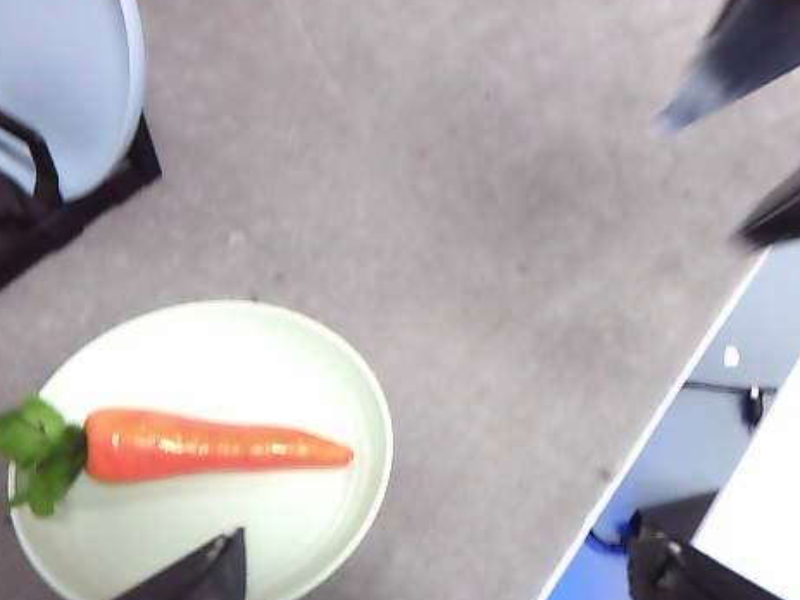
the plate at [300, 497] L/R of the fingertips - Left.
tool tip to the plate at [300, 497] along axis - 27.3 centimetres.
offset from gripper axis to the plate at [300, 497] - 7.9 centimetres left and 13.6 centimetres down.
